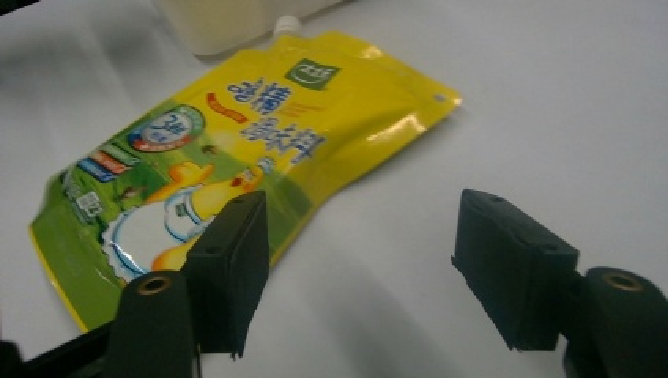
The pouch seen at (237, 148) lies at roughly 0.175 m from the camera.
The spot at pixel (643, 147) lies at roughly 0.164 m from the camera.
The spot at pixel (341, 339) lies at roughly 0.129 m from the camera.
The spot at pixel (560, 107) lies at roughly 0.187 m from the camera.
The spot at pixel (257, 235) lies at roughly 0.087 m from the camera.
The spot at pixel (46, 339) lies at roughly 0.144 m from the camera.
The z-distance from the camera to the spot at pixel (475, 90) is 0.202 m.
